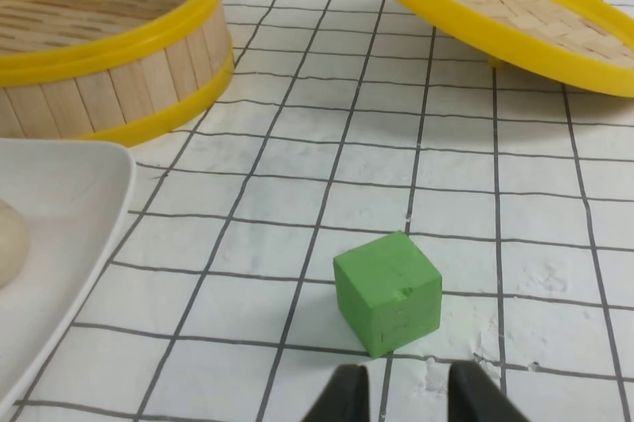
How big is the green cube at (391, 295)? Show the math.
Real size ≈ 4.9 cm
Endpoints: (366, 243), (413, 340)
Size in the image = sqrt((413 - 366)^2 + (340 - 243)^2) = 108 px
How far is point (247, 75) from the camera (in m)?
0.462
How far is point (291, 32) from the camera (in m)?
0.517
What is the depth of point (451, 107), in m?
0.428
